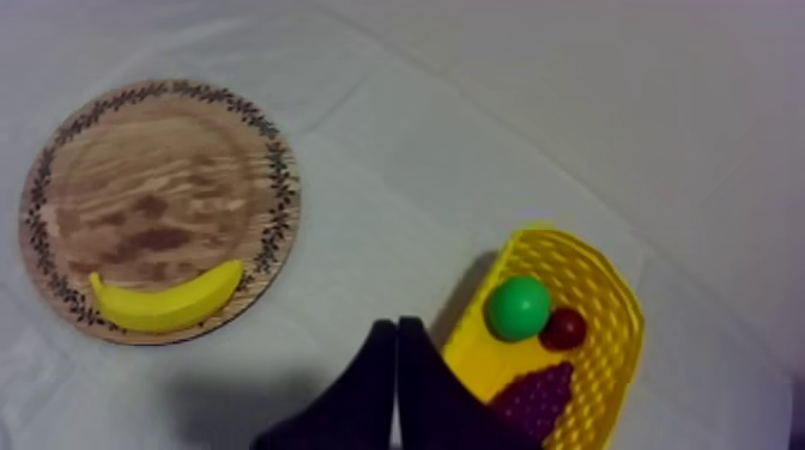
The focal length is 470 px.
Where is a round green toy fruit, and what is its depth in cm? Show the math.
Position in the image: (518, 308)
Edges: (517, 275), (517, 341)
Apparent span = 341 - 275 = 66 px
True span ≈ 6.5 cm
Distance = focal length * true span / apparent span = 470 * 6.5 / 66 = 46.3 cm
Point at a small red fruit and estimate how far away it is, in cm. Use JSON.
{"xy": [564, 327], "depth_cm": 45.3}
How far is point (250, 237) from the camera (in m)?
0.417
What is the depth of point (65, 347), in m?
0.316
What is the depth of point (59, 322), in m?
0.323
